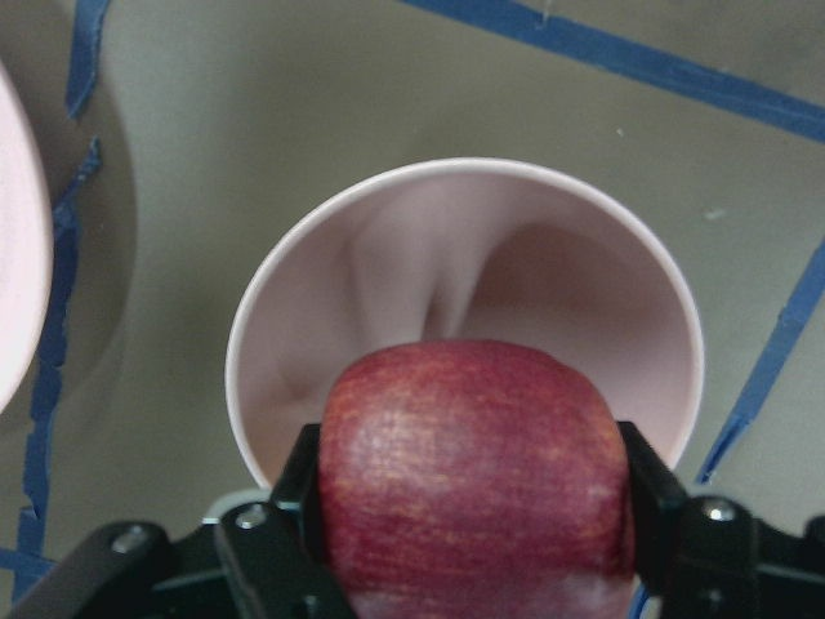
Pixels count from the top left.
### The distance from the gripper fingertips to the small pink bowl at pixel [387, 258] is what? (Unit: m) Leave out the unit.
0.069

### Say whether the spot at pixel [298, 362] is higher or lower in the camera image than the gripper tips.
Higher

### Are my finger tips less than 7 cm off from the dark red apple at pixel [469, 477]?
Yes

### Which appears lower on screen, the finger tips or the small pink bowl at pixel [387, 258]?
The finger tips

